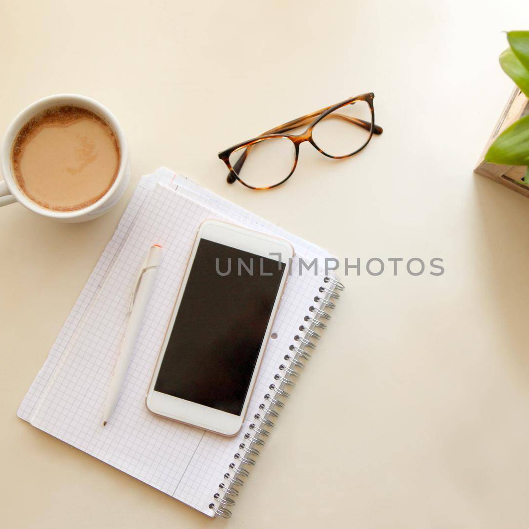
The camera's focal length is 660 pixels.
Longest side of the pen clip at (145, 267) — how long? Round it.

5 centimetres.

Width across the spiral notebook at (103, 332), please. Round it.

17 centimetres.

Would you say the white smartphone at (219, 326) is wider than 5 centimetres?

Yes.

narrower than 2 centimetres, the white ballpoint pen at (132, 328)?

Yes.

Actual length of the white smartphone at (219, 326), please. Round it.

15 centimetres.

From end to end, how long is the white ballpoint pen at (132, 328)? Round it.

14 centimetres.

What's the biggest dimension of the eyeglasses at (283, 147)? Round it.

12 centimetres.

